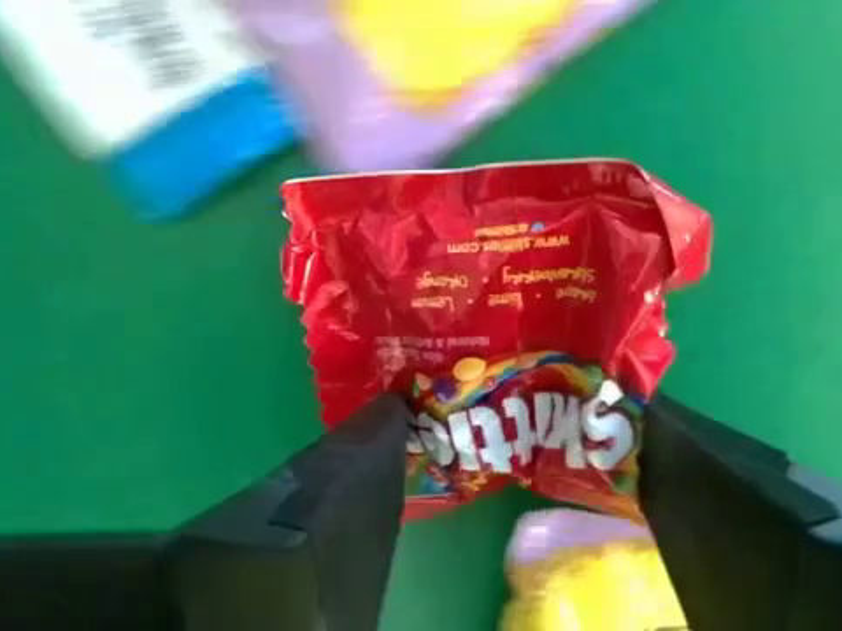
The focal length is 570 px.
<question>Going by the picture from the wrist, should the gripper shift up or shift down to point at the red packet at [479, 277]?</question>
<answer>up</answer>
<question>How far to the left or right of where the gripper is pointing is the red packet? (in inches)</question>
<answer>left 0.4 in</answer>
